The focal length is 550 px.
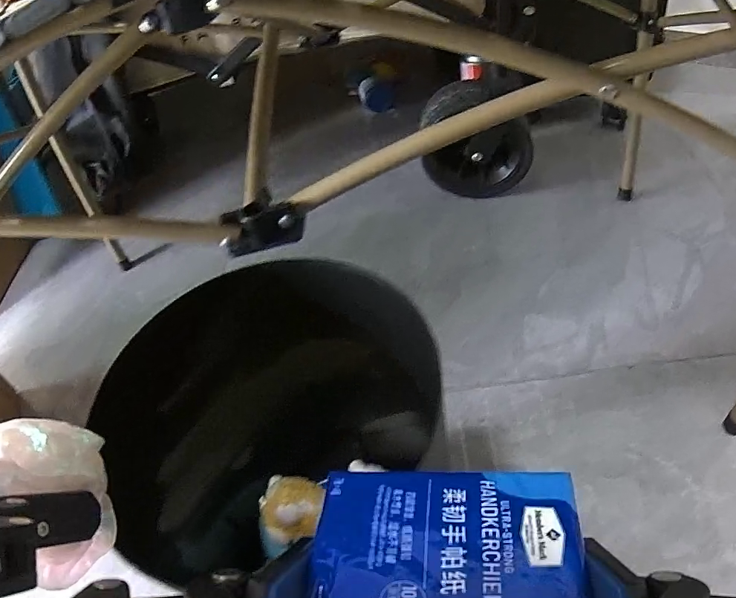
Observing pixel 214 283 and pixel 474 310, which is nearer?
pixel 214 283

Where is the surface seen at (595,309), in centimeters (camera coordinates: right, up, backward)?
(28.2, -0.6, -65.3)

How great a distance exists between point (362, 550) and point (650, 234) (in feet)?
2.499

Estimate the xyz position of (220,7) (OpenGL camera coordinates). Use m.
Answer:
(-0.073, 0.142, -0.232)

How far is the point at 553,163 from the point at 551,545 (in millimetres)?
878

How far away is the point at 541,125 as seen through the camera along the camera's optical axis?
99.7 cm

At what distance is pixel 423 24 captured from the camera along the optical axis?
0.798 feet

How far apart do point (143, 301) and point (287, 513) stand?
1.723 feet

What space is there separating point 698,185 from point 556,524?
900mm

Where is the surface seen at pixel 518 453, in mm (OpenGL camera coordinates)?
(153, -157, -536)

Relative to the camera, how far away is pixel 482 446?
55.1cm

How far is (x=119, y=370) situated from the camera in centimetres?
33.8

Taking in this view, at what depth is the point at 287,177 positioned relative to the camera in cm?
99.6

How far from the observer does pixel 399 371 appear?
1.260 ft

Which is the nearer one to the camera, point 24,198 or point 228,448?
point 228,448

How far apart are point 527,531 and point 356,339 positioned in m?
0.282

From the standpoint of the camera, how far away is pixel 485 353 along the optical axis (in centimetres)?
63.5

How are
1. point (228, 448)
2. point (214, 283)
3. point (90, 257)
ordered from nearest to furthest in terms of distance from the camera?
point (214, 283) < point (228, 448) < point (90, 257)

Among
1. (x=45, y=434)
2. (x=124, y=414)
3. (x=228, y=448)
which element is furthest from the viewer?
(x=228, y=448)

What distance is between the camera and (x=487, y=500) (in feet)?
0.423

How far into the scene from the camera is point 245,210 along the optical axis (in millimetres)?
339

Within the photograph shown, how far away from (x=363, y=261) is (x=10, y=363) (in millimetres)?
639

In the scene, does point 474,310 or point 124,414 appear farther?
point 474,310
